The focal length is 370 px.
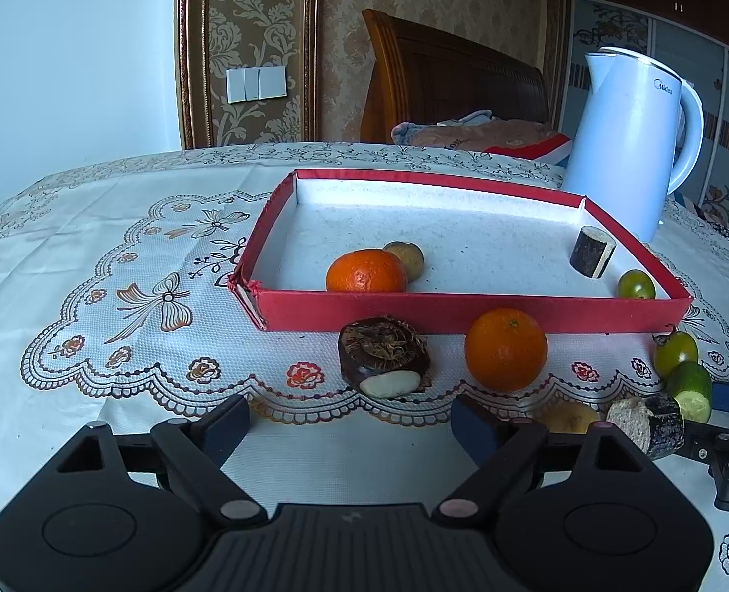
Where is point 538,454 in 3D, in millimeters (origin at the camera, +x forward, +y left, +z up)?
(83, -46, -41)

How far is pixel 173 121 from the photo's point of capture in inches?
28.07

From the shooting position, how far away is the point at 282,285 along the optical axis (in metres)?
0.23

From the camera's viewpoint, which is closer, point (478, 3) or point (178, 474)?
point (178, 474)

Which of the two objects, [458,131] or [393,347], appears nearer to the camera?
[393,347]

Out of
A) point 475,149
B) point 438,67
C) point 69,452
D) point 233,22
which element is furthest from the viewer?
point 438,67

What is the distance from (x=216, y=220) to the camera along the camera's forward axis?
1.027ft

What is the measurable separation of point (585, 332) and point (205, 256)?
0.900 feet

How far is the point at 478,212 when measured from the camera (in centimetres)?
35.3

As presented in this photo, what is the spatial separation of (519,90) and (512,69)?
14.4cm

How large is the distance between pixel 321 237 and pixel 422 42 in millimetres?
1238

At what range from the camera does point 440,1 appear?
1185 mm

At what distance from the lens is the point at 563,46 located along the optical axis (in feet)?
7.66

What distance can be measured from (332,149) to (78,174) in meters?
0.47

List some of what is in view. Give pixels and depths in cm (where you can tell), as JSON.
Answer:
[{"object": "dark water chestnut", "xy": [383, 355]}, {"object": "green fruit", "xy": [636, 284], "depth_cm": 22.4}, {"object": "white electric kettle", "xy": [627, 139], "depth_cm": 32.6}, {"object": "small brown fruit", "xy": [406, 259]}, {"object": "wooden chair", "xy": [453, 79], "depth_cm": 129.6}, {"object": "lace tablecloth", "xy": [105, 278]}]

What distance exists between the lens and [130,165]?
1.646ft

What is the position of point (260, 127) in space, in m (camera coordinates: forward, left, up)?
(0.884, 0.268, 0.446)

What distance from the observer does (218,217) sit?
31.9 cm
